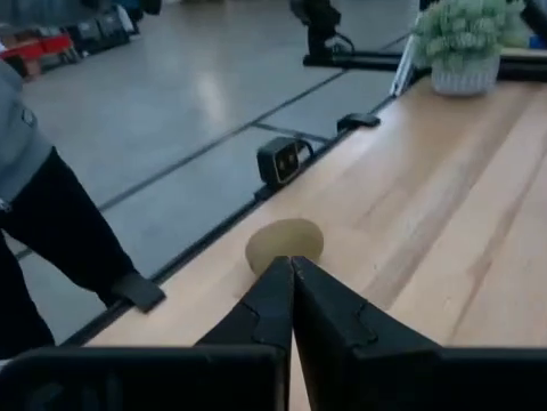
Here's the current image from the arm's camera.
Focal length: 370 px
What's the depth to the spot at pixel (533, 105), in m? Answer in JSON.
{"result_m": 0.54}

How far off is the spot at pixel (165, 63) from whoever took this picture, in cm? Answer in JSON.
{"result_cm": 439}

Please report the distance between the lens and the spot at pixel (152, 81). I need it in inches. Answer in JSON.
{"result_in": 155}

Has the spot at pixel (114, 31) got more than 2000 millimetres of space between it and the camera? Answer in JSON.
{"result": true}

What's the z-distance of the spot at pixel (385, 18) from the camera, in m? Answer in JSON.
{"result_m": 3.87}

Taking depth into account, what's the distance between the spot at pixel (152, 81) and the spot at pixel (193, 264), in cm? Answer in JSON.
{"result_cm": 402}

